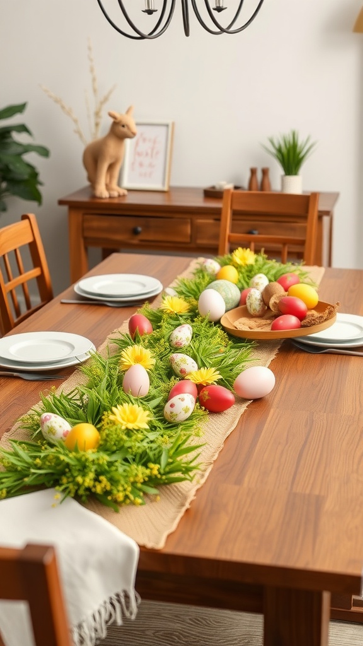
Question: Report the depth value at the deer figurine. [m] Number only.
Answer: 4.74

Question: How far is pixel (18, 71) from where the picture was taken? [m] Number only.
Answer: 5.14

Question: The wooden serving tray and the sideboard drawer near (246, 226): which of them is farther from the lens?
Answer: sideboard drawer

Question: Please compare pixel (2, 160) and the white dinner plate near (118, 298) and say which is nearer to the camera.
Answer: white dinner plate near (118, 298)

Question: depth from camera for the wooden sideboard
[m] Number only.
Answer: 4.68

